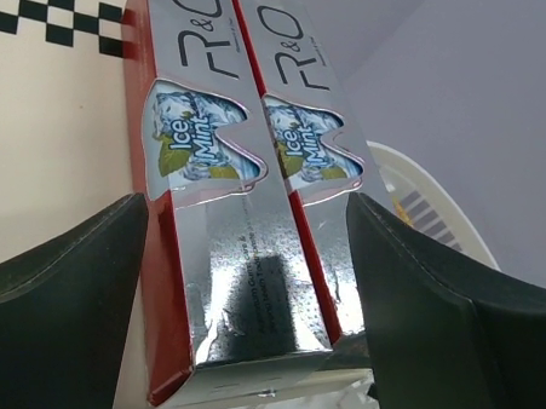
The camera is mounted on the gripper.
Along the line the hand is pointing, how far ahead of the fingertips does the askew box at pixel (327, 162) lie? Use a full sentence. Measured along the approach axis, the fingertips are short of the askew box at pixel (327, 162) by 3.6 centimeters.
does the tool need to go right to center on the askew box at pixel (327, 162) Yes
